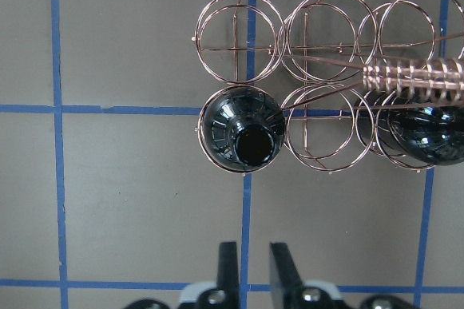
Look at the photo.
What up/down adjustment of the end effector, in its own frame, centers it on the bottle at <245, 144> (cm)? 4.4 centimeters up
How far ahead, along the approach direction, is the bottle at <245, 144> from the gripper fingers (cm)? 6.3 centimeters
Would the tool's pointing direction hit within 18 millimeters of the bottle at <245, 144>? no
